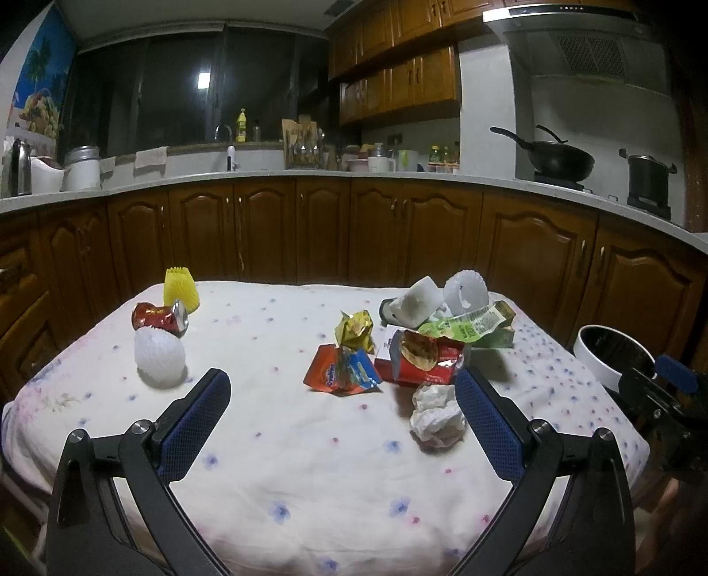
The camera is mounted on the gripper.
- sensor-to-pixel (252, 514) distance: 15.1 cm
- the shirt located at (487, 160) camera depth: no shirt in view
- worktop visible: yes
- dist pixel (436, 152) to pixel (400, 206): 65.4 cm
